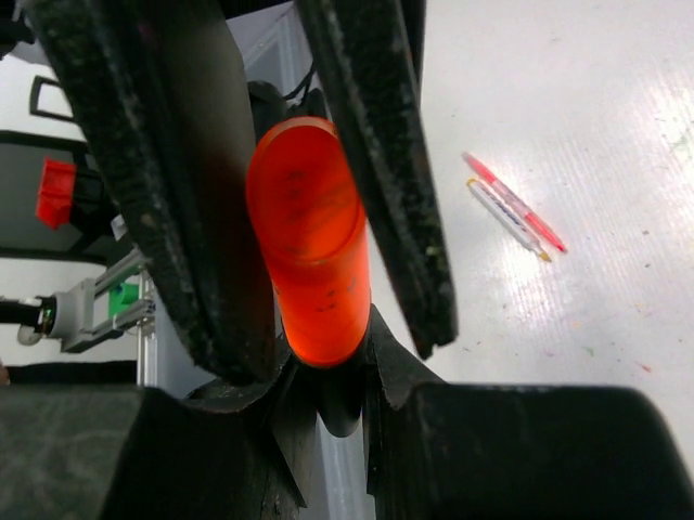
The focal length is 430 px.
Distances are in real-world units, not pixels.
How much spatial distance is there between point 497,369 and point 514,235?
0.12m

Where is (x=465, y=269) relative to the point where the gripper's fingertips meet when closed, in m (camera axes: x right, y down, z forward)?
(0.115, -0.007, 0.276)

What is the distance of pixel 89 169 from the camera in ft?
4.44

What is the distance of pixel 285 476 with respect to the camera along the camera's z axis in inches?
2.49

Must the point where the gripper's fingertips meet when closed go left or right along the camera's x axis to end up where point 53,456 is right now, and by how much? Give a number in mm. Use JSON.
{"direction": "left", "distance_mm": 17}

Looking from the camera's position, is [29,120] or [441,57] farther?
[29,120]

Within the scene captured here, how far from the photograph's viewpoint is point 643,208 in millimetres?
333

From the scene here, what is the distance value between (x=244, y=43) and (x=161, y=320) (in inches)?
21.35

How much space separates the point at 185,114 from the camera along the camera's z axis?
0.05 m

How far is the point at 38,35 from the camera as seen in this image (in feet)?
0.12

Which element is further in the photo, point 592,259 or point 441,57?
point 441,57

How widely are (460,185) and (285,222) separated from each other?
0.40 meters

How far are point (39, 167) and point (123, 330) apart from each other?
0.82m

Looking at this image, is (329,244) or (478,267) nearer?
(329,244)

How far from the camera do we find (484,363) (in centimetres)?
39.6

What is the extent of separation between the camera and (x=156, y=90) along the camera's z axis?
0.135 ft

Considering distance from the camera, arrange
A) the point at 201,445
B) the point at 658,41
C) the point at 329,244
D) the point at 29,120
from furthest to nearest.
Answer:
the point at 29,120 > the point at 658,41 > the point at 329,244 > the point at 201,445

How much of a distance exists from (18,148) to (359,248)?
68.14 inches

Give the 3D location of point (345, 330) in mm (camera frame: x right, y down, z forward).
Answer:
(-2, 15, 90)

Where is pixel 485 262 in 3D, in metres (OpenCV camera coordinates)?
(0.125, 0.004, 0.413)

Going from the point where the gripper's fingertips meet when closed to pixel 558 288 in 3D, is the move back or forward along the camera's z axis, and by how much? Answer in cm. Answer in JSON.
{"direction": "forward", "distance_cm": 21.6}

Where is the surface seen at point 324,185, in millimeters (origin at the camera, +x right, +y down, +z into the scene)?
(-5, -12, 70)

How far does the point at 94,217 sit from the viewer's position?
1359mm

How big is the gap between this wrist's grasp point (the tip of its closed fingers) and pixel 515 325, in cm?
28.1

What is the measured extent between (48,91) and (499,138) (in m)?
2.23

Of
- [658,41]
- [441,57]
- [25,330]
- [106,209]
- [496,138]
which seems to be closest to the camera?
[658,41]

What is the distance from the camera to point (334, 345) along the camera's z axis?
9.1 centimetres
